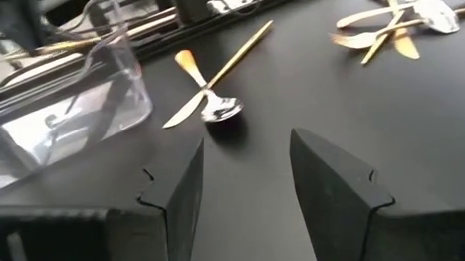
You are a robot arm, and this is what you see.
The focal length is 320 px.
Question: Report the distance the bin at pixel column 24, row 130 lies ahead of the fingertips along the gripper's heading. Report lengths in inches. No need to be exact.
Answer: about 8 inches

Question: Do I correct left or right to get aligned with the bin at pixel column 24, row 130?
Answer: left

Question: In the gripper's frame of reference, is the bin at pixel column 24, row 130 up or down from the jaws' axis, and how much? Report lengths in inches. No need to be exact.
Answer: 4 inches down

